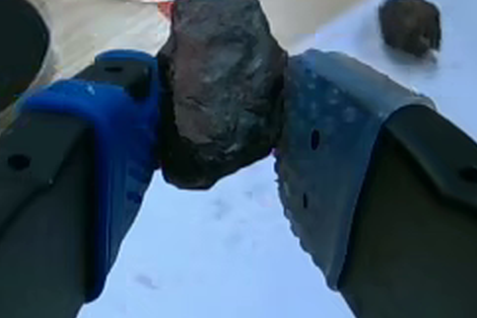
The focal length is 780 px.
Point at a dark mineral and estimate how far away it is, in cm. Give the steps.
Location: (225, 64)
Endpoints: (163, 89), (283, 87)
Apparent size = sqrt((283 - 163)^2 + (89 - 87)^2) = 120 px
Physical size ≈ 2.1 cm
Depth = focal length * physical size / apparent size = 780 * 2.1 / 120 = 13.7 cm
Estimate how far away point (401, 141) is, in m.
0.101
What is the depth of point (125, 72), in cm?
13.3
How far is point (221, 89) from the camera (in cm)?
12.7
